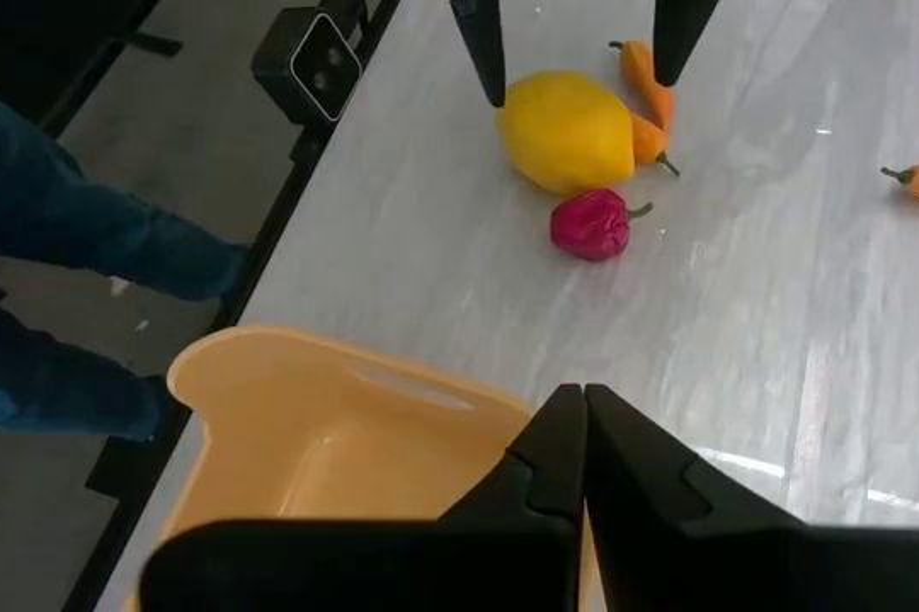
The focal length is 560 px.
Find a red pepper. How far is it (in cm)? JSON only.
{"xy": [591, 228], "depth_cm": 23.9}
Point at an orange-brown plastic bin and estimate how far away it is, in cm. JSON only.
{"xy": [353, 436], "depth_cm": 24.3}
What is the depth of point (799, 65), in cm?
28.1
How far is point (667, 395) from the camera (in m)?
0.230
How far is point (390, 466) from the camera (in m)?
0.235
